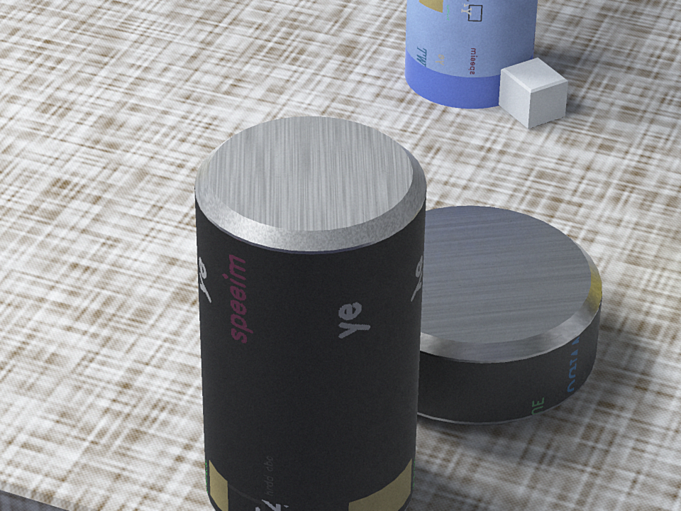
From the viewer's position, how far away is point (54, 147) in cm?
82.2

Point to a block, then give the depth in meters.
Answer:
[533, 93], 0.826 meters

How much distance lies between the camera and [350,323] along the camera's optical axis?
1.922ft

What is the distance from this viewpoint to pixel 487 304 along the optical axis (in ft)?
2.25

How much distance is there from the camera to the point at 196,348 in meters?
0.72

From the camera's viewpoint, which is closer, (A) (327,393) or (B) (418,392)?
(A) (327,393)

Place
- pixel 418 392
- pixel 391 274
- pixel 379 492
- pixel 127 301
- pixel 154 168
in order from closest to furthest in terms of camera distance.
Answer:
1. pixel 391 274
2. pixel 379 492
3. pixel 418 392
4. pixel 127 301
5. pixel 154 168

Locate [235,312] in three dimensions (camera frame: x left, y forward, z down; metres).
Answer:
(0.030, 0.590, 0.016)

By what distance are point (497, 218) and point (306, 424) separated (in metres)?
0.15

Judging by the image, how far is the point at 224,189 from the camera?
0.58 meters

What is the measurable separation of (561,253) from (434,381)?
0.226 ft

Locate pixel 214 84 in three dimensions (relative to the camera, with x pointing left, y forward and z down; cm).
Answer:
(5.2, 86.1, -7.0)

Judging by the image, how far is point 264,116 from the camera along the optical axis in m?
0.84

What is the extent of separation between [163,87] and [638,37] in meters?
0.20

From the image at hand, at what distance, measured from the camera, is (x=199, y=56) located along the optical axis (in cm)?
87.9

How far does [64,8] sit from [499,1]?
0.20 m

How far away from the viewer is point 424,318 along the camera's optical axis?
0.68m

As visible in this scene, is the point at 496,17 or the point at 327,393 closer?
the point at 327,393
